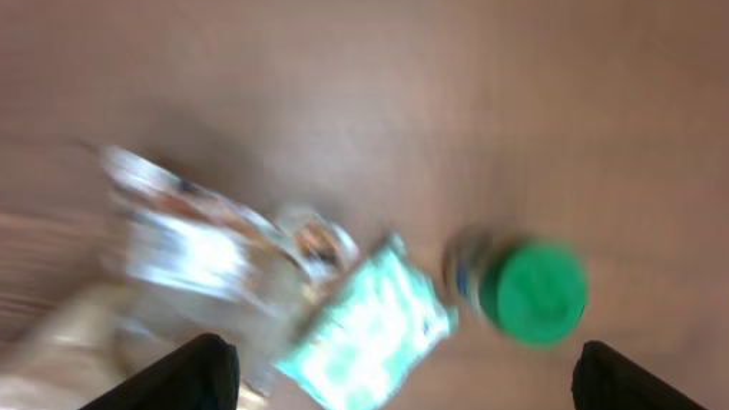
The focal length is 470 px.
Operator: How far from the surface at (509, 197) is the surface at (245, 396)?
Robot: 23.7cm
Operator: Find the distance between the surface at (648, 79) and the surface at (394, 195).
Robot: 25.6cm
Operator: Estimate how far from the lens the surface at (394, 195) is.
Robot: 34.6cm
Operator: What depth would a depth sensor at the camera report for the surface at (245, 396)?
Robot: 29.2cm
Operator: Between the surface at (509, 197) and the surface at (129, 22), which is at greater depth?
Robot: the surface at (509, 197)
Operator: If I'm looking through this camera, how far away is the surface at (625, 116)?
Robot: 38.7cm
Operator: What's the spatial distance between the surface at (129, 22) and the surface at (385, 208)?
Robot: 20.6cm
Operator: Estimate how far from the lens the surface at (648, 79) is.
Robot: 39.1cm
